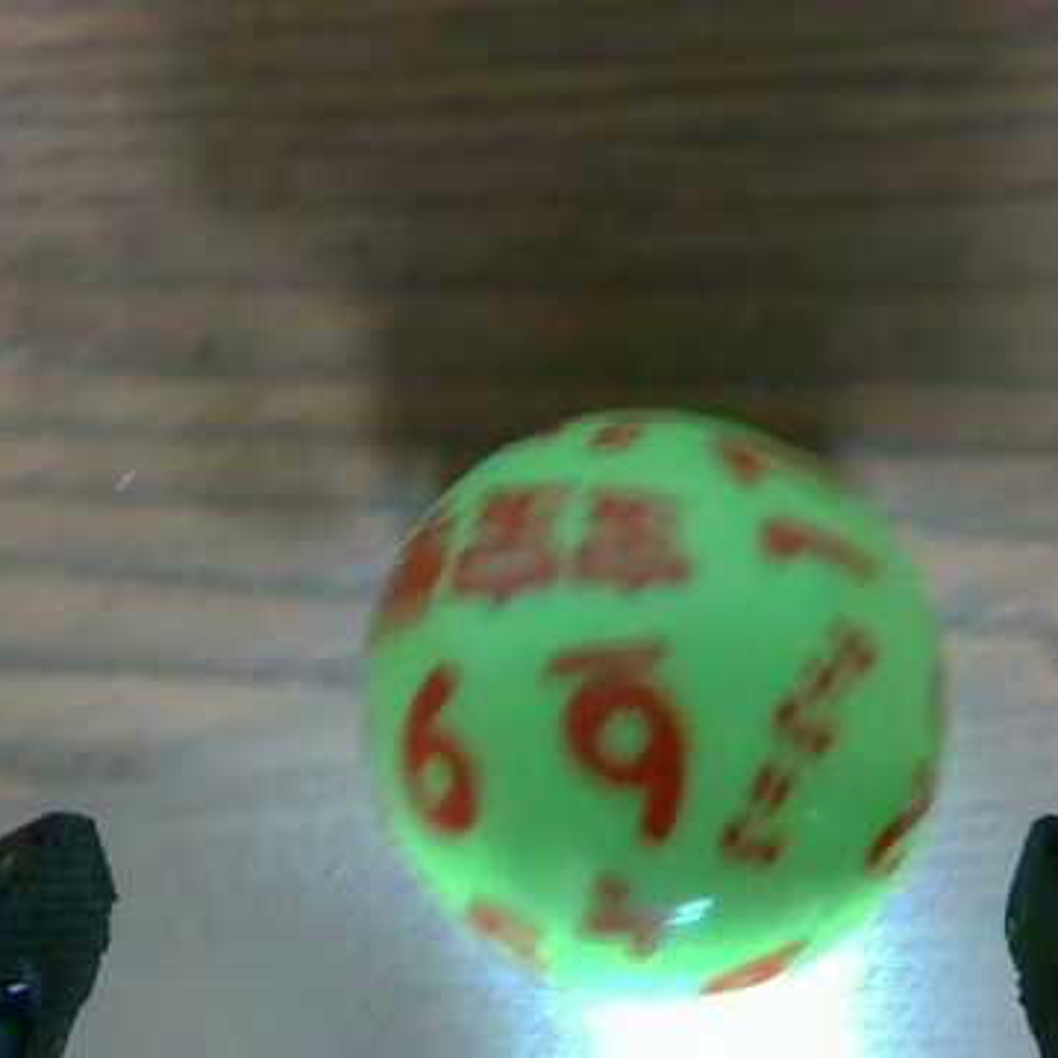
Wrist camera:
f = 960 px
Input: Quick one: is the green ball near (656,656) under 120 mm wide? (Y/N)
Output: Y
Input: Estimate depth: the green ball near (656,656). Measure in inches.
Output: 3.4 in
